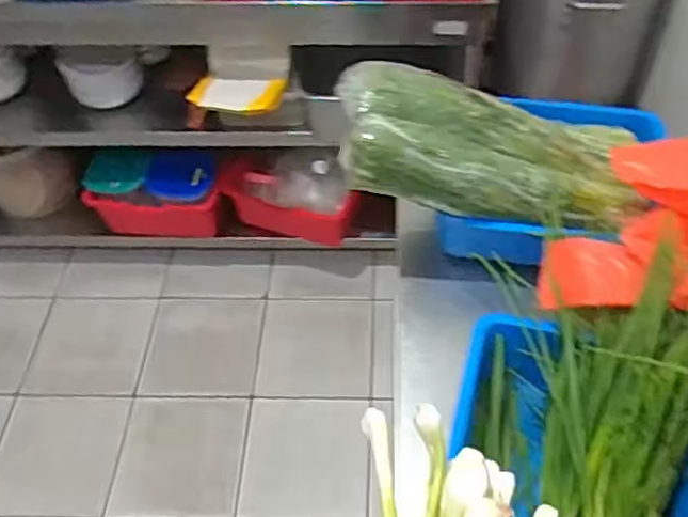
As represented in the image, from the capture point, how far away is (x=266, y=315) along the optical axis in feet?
5.958

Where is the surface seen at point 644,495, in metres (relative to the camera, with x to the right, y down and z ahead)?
(0.274, 0.215, 0.592)

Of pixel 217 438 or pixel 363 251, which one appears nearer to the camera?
pixel 217 438

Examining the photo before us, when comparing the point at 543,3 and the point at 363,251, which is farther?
the point at 363,251

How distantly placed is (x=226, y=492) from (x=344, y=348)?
43.7cm

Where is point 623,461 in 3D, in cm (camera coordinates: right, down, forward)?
(25.6, 18.6, 59.8)

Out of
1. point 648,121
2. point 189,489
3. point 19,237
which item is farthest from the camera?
point 19,237

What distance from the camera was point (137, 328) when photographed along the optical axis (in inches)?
73.01

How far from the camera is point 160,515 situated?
1.562m

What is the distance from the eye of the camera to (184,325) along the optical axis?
185.3 centimetres

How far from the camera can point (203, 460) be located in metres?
1.615

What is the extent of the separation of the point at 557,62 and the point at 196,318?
3.741 ft

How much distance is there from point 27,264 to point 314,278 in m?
0.831

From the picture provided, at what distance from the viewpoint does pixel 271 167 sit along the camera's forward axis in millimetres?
1722

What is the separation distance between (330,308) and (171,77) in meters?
0.704

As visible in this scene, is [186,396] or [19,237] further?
[19,237]

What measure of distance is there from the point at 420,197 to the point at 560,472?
12.82 inches

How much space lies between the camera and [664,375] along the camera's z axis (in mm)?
598

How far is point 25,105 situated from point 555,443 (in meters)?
1.537

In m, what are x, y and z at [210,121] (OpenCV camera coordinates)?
(-0.310, -0.320, 1.574)

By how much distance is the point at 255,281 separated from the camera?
6.169 ft

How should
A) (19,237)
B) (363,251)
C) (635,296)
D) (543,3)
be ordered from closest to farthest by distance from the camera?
(635,296)
(543,3)
(363,251)
(19,237)

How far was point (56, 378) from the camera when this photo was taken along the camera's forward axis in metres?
1.793
